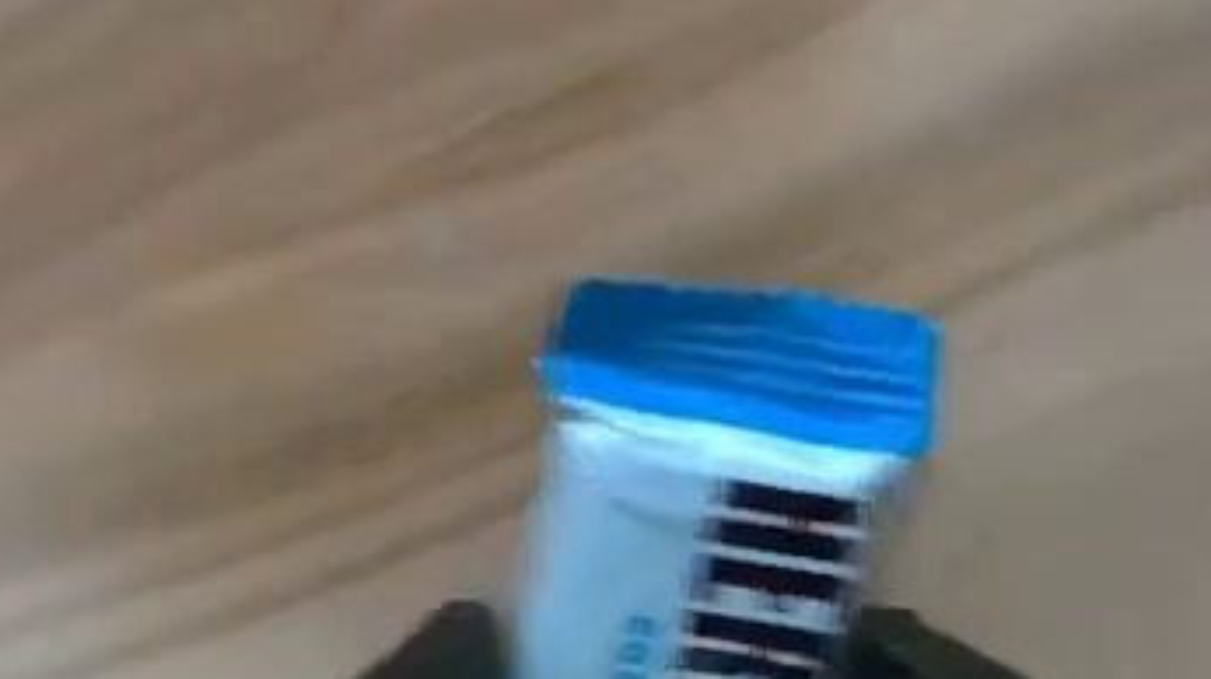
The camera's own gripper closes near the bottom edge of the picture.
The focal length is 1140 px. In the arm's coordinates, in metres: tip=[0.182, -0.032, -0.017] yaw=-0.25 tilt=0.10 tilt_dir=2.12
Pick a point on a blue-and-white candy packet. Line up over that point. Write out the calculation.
Blue-and-white candy packet: at (712, 631)
Where the gripper would land: (685, 648)
Error right in the image ≈ 0.002 m
Error up in the image ≈ 0.009 m
Image right, in the arm's axes = (cos(yaw), sin(yaw)) = (cos(-0.25), sin(-0.25)) = (0.969, -0.247)
Image up, in the arm's axes = (-sin(yaw), cos(yaw)) = (0.247, 0.969)
Move = error right × image right + error up × image up = 0.002 × (0.969, -0.247) + 0.009 × (0.247, 0.969) = (0.004, 0.008) m
Target = tip + move = (0.182, -0.032) + (0.004, 0.008) = (0.186, -0.024) m
Length of the move = √(0.004² + 0.008²) = 0.009 m
Lined up before the move (within 0.02 m)? 0.009 < 0.02, so yes
